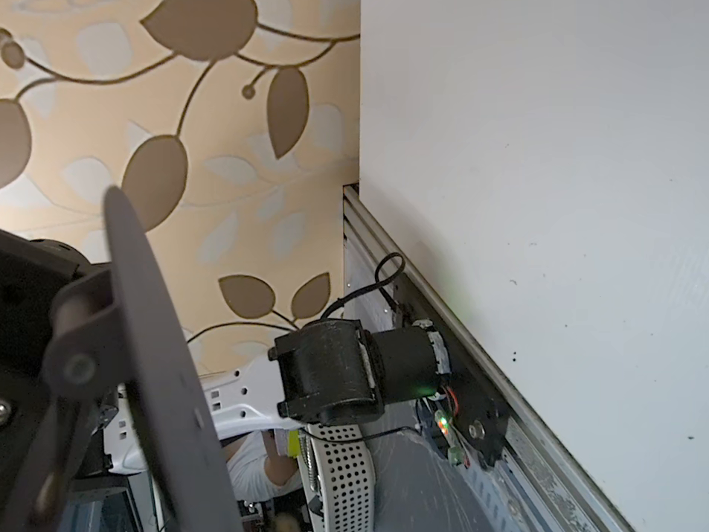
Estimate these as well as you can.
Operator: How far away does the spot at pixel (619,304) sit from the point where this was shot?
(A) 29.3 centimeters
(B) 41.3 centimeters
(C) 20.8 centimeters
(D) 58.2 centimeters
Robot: (A)
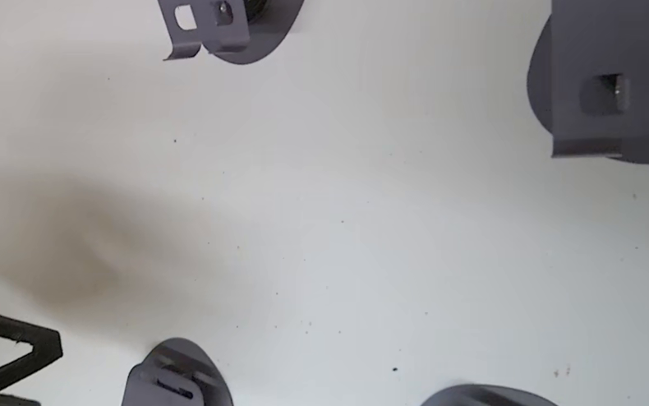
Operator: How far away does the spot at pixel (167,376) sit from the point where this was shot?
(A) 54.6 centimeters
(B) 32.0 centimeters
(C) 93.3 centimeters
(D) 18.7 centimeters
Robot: (B)
